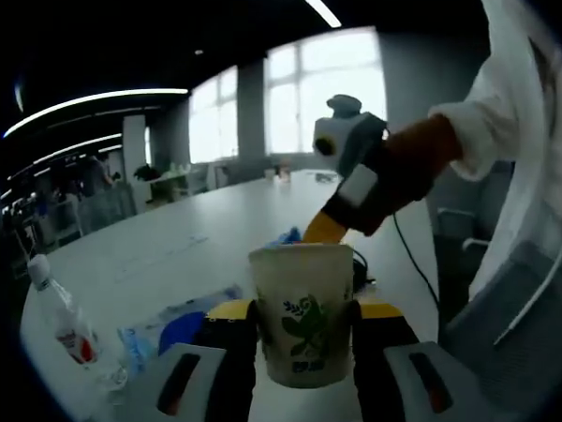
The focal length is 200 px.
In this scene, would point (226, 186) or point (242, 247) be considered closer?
point (242, 247)

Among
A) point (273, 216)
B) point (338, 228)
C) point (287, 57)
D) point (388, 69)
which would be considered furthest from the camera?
point (287, 57)

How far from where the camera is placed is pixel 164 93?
351.8 cm

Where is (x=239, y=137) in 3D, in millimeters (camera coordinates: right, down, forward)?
(-704, -1214, 3096)

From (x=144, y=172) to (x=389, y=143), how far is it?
3.709m

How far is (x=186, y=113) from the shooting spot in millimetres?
3812

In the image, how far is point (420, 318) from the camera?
7.95 inches

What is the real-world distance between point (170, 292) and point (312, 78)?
275.9cm

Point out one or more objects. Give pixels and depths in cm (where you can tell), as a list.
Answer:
- white table [194, 239]: 53.1 cm
- clear plastic bottle [63, 319]
- paper cup [302, 314]: 8.2 cm

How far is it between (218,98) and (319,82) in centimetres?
200.5

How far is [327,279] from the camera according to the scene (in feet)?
0.284

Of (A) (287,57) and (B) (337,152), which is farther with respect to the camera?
(A) (287,57)

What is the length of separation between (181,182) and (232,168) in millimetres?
911

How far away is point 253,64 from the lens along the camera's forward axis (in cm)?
258.8

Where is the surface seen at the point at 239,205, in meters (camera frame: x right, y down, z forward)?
(-0.178, -0.022, 0.837)

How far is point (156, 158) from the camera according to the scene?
494.7 centimetres

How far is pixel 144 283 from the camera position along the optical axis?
1.067 ft

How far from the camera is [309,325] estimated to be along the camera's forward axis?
3.18 inches
